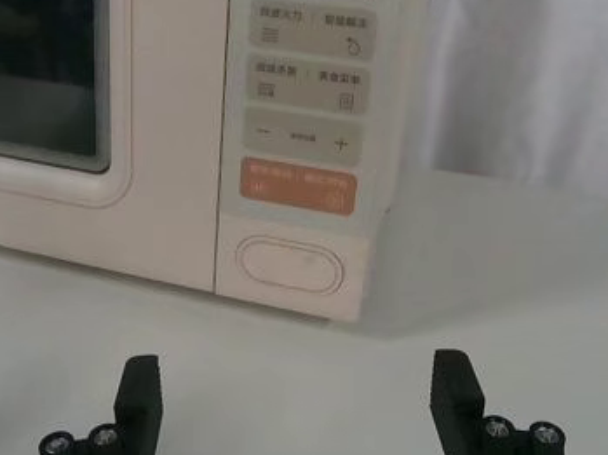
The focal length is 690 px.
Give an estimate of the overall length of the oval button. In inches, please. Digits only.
2.3
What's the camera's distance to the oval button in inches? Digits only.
14.1
